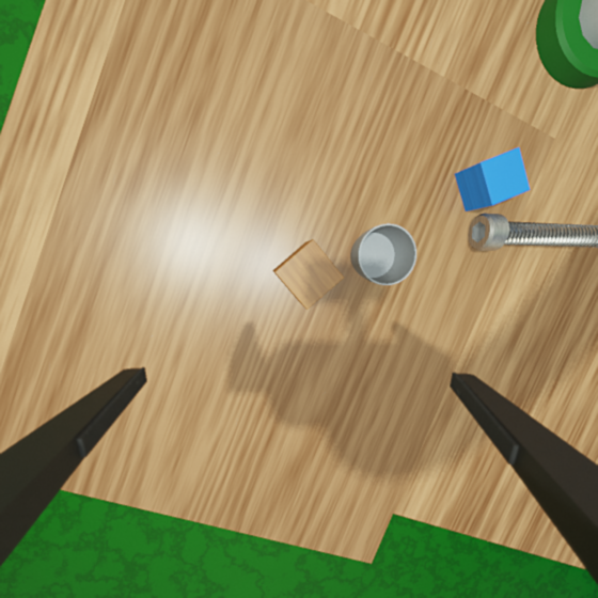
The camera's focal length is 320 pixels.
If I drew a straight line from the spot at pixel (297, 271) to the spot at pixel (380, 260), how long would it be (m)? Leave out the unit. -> 0.084
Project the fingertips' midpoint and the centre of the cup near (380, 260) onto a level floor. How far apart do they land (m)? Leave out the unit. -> 0.096
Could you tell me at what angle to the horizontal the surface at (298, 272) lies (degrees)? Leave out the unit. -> 0
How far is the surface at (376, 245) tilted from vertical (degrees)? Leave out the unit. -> 90
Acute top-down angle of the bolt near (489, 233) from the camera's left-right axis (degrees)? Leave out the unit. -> 1
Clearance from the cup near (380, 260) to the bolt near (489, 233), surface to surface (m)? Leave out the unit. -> 0.065
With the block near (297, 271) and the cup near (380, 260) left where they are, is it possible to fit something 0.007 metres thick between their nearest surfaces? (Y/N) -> Y
